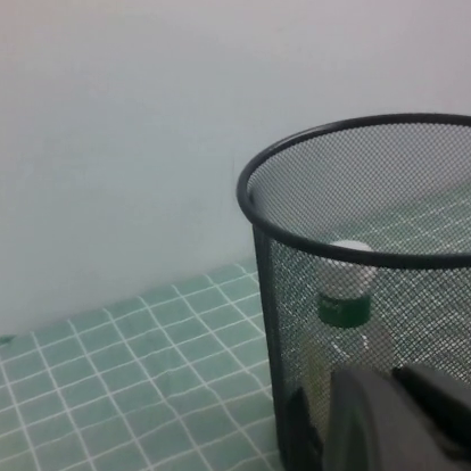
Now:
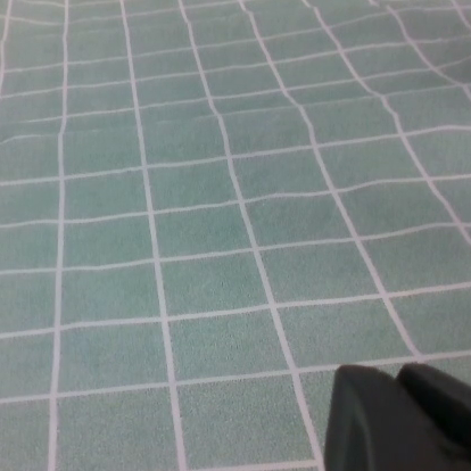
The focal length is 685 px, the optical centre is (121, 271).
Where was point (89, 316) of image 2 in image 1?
out of view
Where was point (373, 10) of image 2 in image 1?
[167, 412]
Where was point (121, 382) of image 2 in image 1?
out of view
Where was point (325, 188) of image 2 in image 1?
out of view
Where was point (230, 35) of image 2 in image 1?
[70, 457]
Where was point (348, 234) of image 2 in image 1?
out of view
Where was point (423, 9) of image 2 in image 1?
[201, 407]
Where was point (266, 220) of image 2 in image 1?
out of view
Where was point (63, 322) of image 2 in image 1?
out of view
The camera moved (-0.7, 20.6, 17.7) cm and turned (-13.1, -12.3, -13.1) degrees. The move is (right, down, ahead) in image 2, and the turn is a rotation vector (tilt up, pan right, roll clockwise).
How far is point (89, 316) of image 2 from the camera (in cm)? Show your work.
In image 1: out of view, so can't triangulate
Depth ≈ 31.3 cm
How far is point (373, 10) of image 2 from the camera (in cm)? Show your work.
In image 1: (167, 412)
Lens distortion: small
With the camera's turn undone = (167, 412) rotated by (13.1, 12.3, 13.1) degrees = (300, 280)
Shift in y = 280 − 10 = 270 px
Pixels from centre = 280 − 271 = 9 px
Depth = (focal length × move down − pixels from centre × move ahead) ÷ shift = (685 × 20.6 − 9 × 17.7) ÷ 270 = (14111 − 159.3) ÷ 270 = 13951.7 ÷ 270 = 51.7 cm
